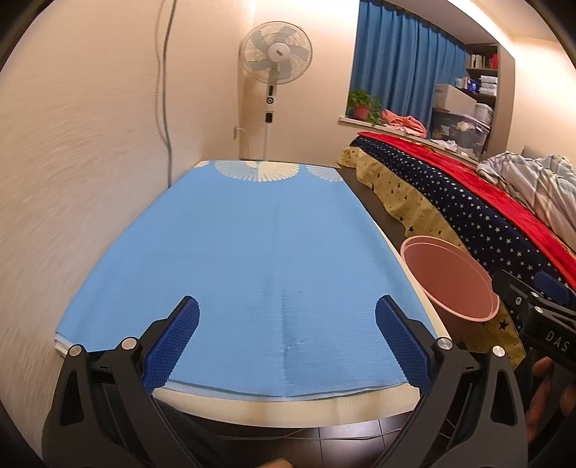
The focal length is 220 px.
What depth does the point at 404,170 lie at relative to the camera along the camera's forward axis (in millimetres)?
693

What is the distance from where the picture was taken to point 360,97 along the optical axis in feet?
5.254

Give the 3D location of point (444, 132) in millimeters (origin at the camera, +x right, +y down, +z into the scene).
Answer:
(1787, -1177, 1872)

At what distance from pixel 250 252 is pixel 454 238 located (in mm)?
498

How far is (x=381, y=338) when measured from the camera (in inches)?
8.52

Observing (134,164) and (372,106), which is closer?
(134,164)

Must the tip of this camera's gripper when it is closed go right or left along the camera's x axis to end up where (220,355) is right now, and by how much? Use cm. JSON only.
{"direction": "left", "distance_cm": 6.6}

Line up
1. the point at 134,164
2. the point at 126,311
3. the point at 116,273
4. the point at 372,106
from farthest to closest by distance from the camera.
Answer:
1. the point at 372,106
2. the point at 134,164
3. the point at 116,273
4. the point at 126,311

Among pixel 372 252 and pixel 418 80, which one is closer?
pixel 372 252

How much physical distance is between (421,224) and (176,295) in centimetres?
64.1

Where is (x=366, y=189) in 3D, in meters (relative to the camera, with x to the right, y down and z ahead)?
(0.405, -0.235, 1.087)

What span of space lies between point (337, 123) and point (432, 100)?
154.3 centimetres

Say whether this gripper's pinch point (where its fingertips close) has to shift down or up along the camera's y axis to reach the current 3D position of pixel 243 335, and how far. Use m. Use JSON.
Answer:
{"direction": "down", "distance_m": 0.068}

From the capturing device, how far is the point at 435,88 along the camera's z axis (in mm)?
1767

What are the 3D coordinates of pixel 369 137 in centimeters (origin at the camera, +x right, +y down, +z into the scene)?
(42.6, -51.4, 103.3)

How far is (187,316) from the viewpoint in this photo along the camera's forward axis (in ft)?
0.305

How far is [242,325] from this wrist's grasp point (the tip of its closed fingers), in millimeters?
118

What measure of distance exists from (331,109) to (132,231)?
64.24 inches

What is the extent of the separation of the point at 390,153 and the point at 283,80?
2.827ft

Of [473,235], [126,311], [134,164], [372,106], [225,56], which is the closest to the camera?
[126,311]

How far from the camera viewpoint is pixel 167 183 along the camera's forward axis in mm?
471

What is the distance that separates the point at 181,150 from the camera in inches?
20.43

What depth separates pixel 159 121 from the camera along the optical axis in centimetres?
36.6

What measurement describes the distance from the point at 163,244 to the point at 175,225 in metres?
0.056

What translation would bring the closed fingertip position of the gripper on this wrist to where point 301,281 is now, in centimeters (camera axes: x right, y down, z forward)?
(1.8, 2.6, 15.6)

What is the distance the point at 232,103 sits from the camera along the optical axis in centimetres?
108.0
